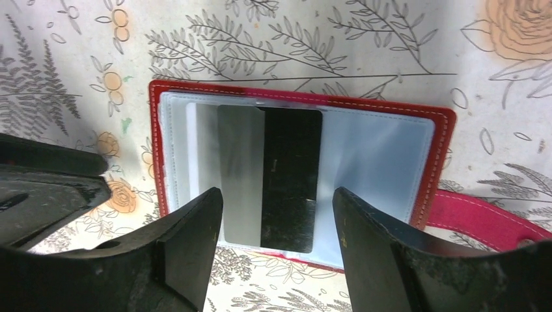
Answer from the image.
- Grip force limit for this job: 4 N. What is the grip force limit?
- 4 N
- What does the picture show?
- A gripper's black fingers are over a red-edged card holder with a clear window, lying on a surface with a floral and leaf pattern.
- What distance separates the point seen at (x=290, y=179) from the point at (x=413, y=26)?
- Roughly 0.093 meters.
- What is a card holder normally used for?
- Holding and protecting cards
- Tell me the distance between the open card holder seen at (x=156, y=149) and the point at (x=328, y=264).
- Just about 0.129 meters.
